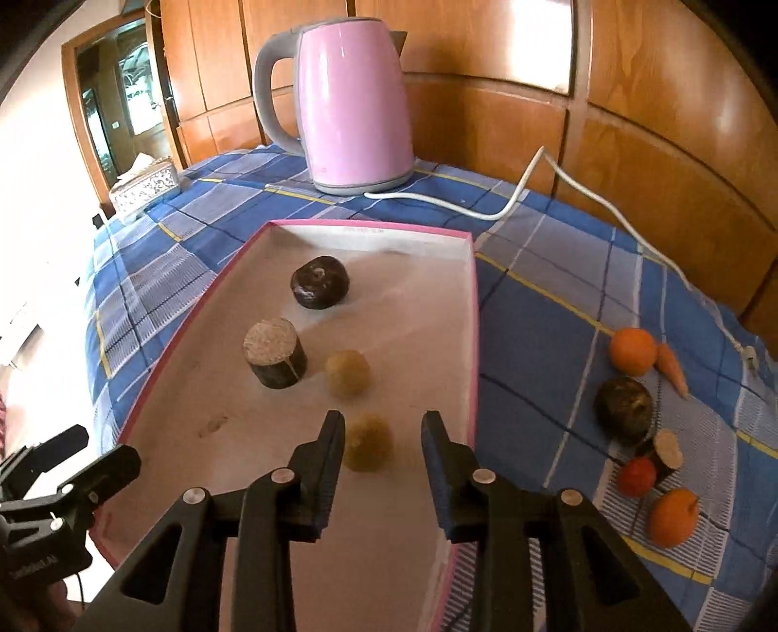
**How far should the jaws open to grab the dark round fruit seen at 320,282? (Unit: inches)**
Around 1.6 inches.

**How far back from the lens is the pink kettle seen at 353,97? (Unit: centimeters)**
Around 25.0 centimeters.

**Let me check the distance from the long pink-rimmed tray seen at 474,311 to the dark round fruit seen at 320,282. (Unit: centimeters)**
Around 10.3 centimeters.

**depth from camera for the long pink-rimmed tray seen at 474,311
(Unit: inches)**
Around 6.7 inches.

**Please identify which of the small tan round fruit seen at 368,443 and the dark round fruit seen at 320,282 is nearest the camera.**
The small tan round fruit.

